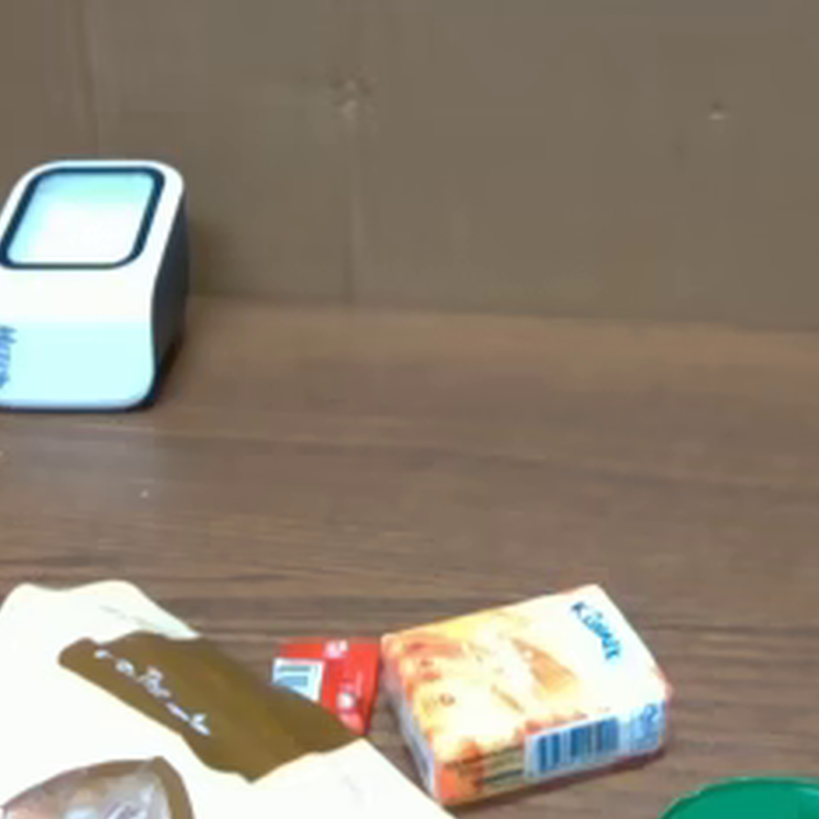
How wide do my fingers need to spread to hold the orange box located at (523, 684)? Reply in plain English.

About 5.4 cm across.

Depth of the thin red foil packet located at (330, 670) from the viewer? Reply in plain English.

Approximately 36.4 cm.

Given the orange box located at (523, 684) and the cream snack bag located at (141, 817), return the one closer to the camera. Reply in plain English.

Going with the cream snack bag.

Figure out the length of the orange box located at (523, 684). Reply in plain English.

Best guess, 7.7 cm.

